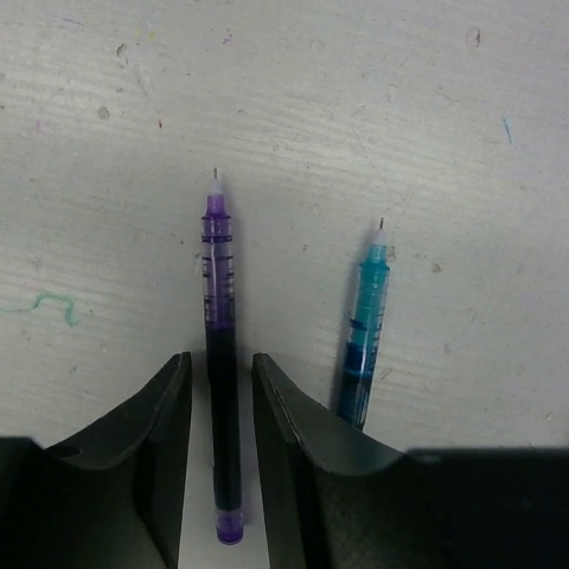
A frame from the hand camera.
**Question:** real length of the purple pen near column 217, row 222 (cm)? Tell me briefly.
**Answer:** Roughly 12.3 centimetres.

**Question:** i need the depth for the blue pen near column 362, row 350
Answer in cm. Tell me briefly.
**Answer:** Estimated at 14.1 centimetres.

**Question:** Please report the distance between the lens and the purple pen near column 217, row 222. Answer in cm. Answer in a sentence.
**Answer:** It's about 13.8 centimetres away.

